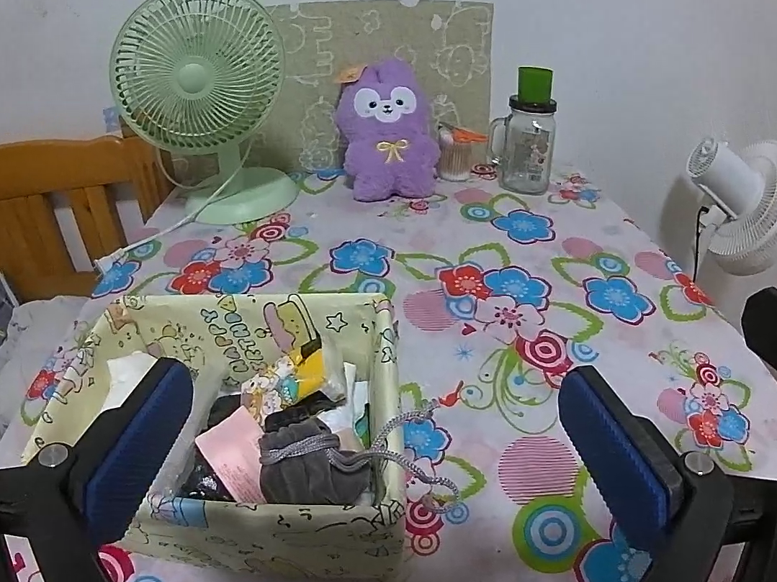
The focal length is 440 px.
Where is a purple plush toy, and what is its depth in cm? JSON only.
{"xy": [387, 129], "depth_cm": 61.5}
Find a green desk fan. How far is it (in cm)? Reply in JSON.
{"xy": [199, 93], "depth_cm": 46.2}
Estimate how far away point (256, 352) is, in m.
0.29
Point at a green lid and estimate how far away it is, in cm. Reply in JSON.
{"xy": [535, 85], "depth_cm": 57.7}
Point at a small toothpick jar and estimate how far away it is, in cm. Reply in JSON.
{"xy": [459, 155], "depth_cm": 67.5}
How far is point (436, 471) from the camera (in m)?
0.27
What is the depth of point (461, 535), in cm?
22.1
